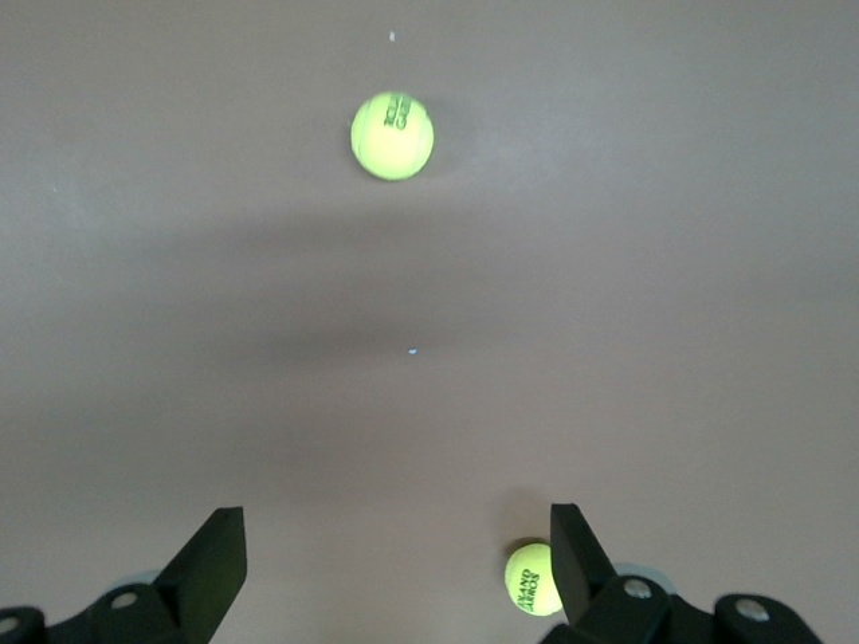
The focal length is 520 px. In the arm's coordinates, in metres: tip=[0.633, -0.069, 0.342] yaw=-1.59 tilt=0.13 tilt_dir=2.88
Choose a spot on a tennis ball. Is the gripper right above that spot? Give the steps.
Tennis ball: at (392, 126)
Where the gripper would land: (429, 298)
Gap right in the picture ≈ -0.024 m
Gap up in the picture ≈ 0.150 m
Picture right, in the arm's axes = (cos(yaw), sin(yaw)) = (cos(-1.59), sin(-1.59)) = (-0.019, -1.000)
Picture up, in the arm's axes = (-sin(yaw), cos(yaw)) = (1.000, -0.019)
Move = gap right × picture right + gap up × picture up = -0.024 × (-0.019, -1.000) + 0.150 × (1.000, -0.019) = (0.150, 0.021) m
Target = tip + move = (0.633, -0.069) + (0.150, 0.021) = (0.783, -0.048) m
Distance to move = √(0.150² + 0.021²) = 0.151 m
Lined up (within 0.02 m)? 0.151 ≥ 0.02, so no
